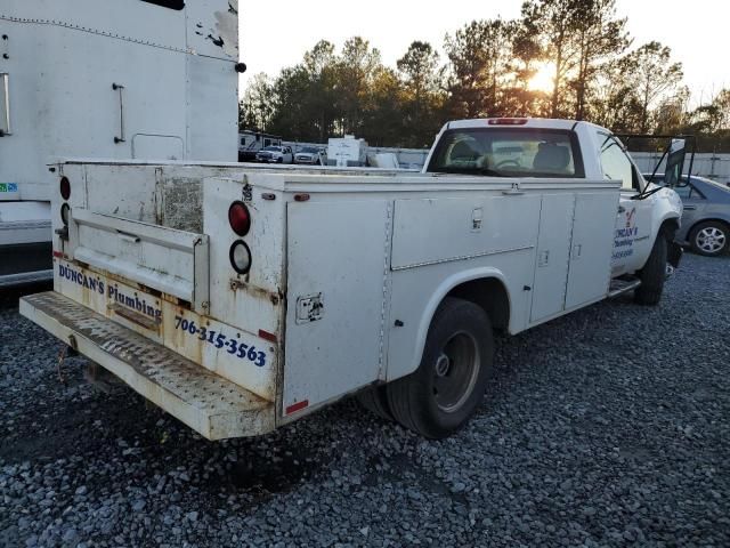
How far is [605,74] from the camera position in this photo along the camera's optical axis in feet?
119

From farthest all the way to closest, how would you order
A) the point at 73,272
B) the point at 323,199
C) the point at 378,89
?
the point at 378,89 → the point at 73,272 → the point at 323,199

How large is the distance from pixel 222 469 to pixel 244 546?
0.61 metres

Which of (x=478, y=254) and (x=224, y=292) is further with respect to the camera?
(x=478, y=254)

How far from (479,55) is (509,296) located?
46.9 m

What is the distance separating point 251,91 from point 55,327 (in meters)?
72.9

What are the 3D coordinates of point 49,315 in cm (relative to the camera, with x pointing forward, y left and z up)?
(334, 178, -24)

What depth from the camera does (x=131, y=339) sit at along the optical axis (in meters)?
3.06

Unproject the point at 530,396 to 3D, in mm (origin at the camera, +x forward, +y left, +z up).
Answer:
(4258, -1196, -884)

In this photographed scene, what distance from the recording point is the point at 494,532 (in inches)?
107

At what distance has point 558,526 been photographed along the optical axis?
9.15ft

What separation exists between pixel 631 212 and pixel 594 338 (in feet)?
4.25

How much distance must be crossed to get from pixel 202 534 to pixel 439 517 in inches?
42.9

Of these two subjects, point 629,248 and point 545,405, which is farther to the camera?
point 629,248

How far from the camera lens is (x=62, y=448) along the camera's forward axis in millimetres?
3195

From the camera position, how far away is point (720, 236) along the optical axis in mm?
11695

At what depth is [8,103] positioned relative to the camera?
5309 millimetres

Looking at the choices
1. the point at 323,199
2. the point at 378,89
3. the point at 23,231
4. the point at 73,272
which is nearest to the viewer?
the point at 323,199

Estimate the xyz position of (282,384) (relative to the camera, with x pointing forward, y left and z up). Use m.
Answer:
(2.41, 0.34, -0.45)

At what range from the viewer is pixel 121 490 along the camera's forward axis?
2.85 m

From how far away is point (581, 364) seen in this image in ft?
16.4

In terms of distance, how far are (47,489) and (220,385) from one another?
108 centimetres

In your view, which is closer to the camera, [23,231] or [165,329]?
[165,329]
